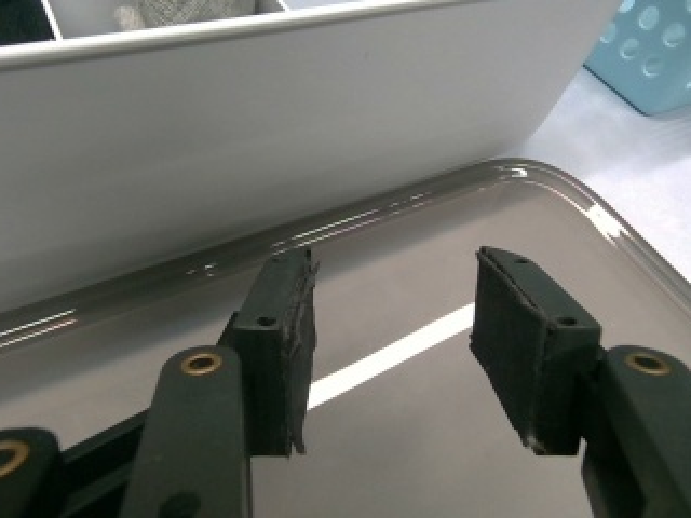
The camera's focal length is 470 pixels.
Depth comparison of pixel 372,102 and pixel 115,89: the farther is pixel 372,102.
Depth comparison of pixel 59,108 and pixel 508,37: the farther is pixel 508,37.
Depth comparison of pixel 35,201 and pixel 322,450: the farther is pixel 322,450.
The distance separating pixel 322,450 and pixel 450,402 is roughly 0.039 m.
The camera's distance to pixel 450,402 comes out to 0.133 m.
The distance of pixel 508,37 from pixel 115,89 is about 0.105 m.
Straight-line distance, pixel 372,102 to pixel 35,201: 0.083 m.
